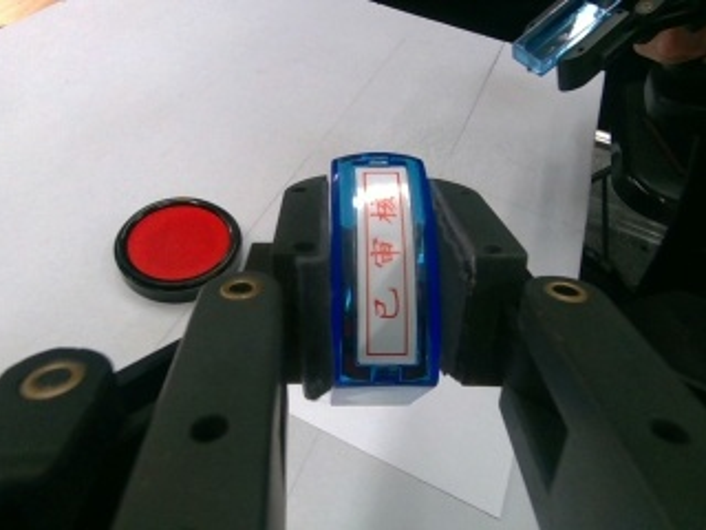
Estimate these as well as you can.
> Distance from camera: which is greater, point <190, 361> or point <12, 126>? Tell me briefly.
Farther: point <12, 126>
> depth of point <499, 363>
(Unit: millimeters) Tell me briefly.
89 mm or so.
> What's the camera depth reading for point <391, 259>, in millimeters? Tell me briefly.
Maybe 92 mm.
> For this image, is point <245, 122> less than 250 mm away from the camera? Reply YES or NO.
NO
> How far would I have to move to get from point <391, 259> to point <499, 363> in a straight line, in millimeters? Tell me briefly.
Around 28 mm, point to point.
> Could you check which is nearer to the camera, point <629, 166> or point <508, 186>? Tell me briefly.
Point <508, 186>.
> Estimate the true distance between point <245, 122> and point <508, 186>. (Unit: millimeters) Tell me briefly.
About 203 mm, straight-line.
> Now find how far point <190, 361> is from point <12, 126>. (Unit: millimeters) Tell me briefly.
approx 356 mm
